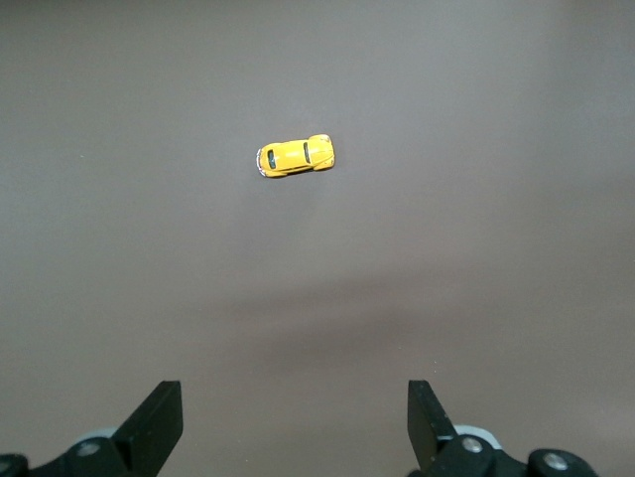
### Distance from the end of the fingers to the yellow beetle car, please. Use cm. Return JSON.
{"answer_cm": 40.6}

